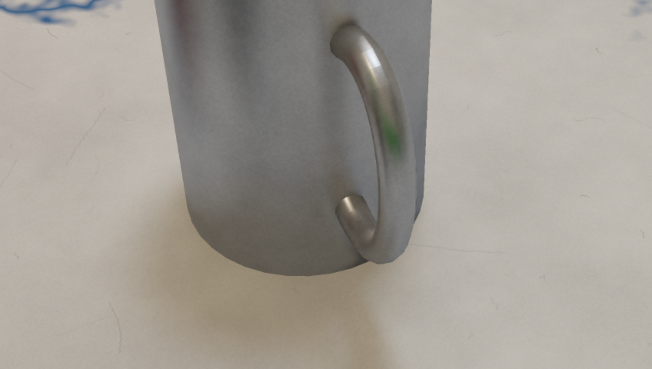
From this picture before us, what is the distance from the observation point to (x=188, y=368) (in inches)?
12.74

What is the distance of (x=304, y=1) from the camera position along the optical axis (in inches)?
10.99

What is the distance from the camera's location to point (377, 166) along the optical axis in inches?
11.06

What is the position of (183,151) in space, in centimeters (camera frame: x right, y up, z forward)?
(-4.4, 1.0, 34.3)

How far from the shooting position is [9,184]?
384 mm

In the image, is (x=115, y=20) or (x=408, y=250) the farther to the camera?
(x=115, y=20)

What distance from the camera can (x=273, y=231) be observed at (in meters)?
0.336

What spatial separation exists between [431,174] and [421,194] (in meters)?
0.018

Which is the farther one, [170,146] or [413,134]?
[170,146]

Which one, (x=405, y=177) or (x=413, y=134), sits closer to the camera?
(x=405, y=177)

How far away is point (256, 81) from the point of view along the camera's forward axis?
0.297 m

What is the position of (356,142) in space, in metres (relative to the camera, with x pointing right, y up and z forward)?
(0.009, 0.012, 0.316)

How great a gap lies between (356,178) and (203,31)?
6.5 centimetres

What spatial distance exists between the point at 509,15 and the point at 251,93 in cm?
18.1

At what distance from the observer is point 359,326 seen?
333 mm

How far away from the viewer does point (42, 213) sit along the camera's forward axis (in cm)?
37.3

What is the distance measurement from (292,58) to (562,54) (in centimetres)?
17.1
